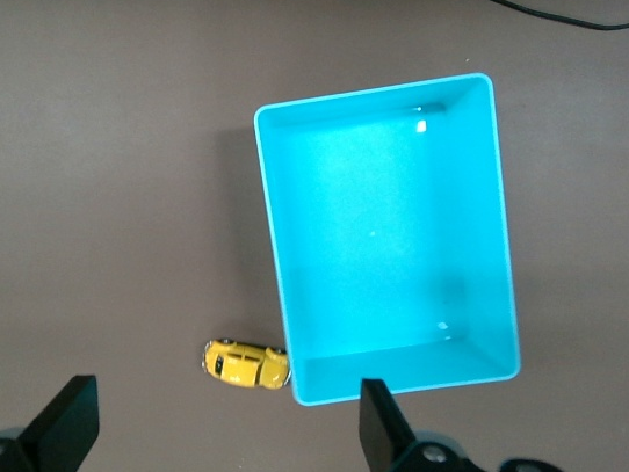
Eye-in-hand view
Please state the horizontal and vertical adjustment that aligns the gripper's axis with the turquoise bin at 382,178. [cm]
16.2 centimetres to the right, 7.3 centimetres up
I want to know the distance between the gripper fingertips and the yellow beetle car at 248,365. [cm]
approximately 40.4 centimetres
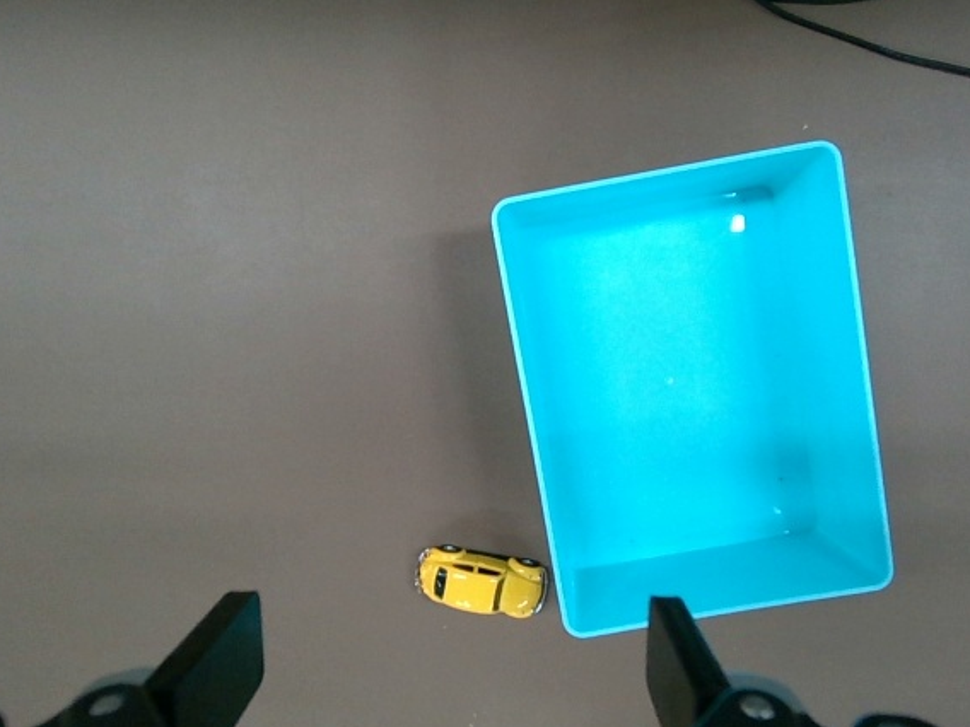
Please state the horizontal and vertical adjustment that aligns the gripper's axis with the turquoise bin at 683,301. [cm]
16.4 centimetres to the right, 7.3 centimetres up
I want to know the distance between the gripper fingertips and the yellow beetle car at 456,577. [cm]
approximately 40.5 centimetres
